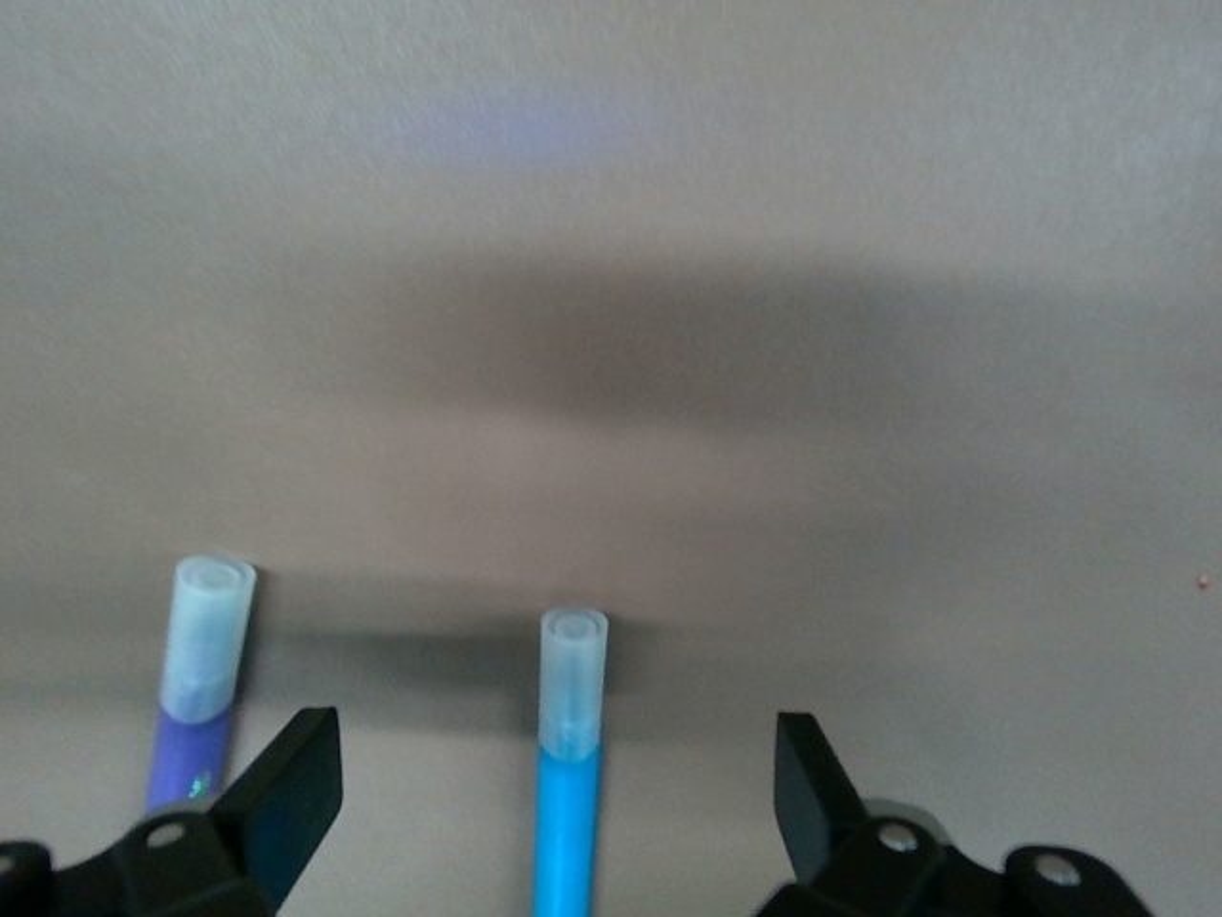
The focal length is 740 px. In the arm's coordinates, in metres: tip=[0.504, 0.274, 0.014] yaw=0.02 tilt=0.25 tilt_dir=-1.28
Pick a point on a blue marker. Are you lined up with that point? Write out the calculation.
Blue marker: pixel (569, 776)
Where the gripper would land: (566, 695)
Error right in the image ≈ 0.001 m
Error up in the image ≈ -0.024 m
Image right, in the arm's axes = (cos(yaw), sin(yaw)) = (cos(0.02), sin(0.02)) = (1.000, 0.020)
Image up, in the arm's axes = (-sin(yaw), cos(yaw)) = (-0.020, 1.000)
Move = error right * image right + error up * image up = 0.001 * (1.000, 0.020) + (-0.024) * (-0.020, 1.000) = (0.001, -0.024) m
Goal = tip + move = (0.504, 0.274) + (0.001, -0.024) = (0.505, 0.250) m
Distance to move = sqrt(0.001^2 + (-0.024)^2) = 0.024 m
Lined up (within 0.02 m)? 0.024 >= 0.02, so no
